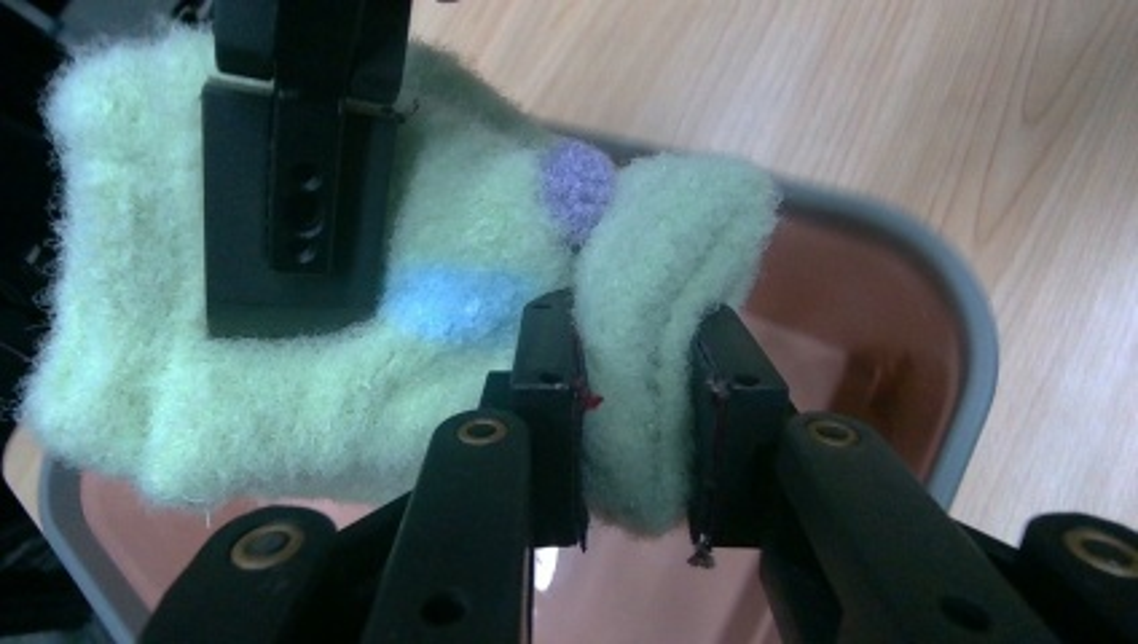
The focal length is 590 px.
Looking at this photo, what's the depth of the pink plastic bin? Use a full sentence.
In camera coordinates, the pink plastic bin has a depth of 16.4 centimetres.
